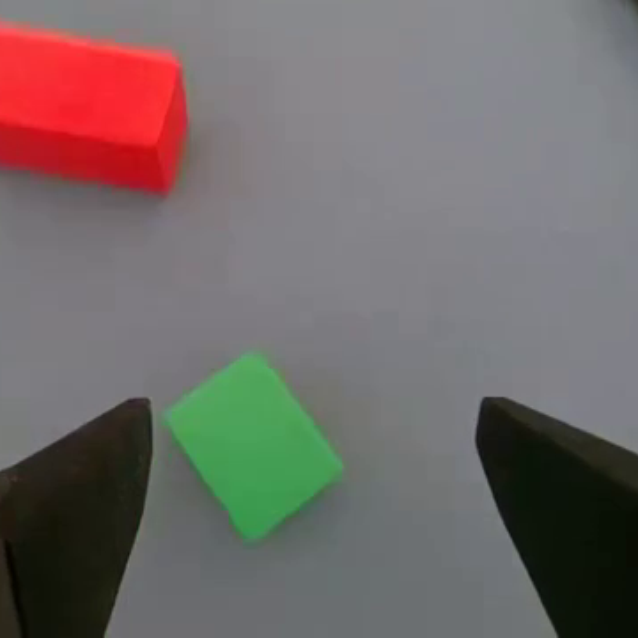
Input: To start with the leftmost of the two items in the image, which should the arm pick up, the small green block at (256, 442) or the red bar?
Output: the red bar
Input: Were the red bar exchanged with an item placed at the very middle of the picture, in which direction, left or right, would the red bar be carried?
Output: right
